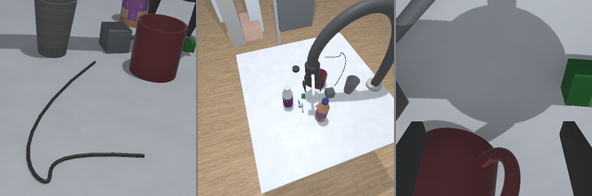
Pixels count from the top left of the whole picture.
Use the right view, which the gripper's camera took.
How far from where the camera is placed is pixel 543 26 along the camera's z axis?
116mm

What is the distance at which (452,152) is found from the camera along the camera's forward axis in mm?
154

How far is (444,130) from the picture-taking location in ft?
0.561

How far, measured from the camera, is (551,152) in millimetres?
179

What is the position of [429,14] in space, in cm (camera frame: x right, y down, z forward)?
(-3.7, -4.8, 11.9)

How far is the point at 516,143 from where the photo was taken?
0.176 meters

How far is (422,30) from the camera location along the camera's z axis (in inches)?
4.92

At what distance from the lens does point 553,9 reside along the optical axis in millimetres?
111

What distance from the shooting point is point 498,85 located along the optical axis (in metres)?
0.143

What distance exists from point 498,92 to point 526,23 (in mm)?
51

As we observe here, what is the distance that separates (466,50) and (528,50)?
3.8 cm

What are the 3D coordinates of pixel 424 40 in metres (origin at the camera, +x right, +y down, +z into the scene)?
(-0.043, -0.035, 0.129)
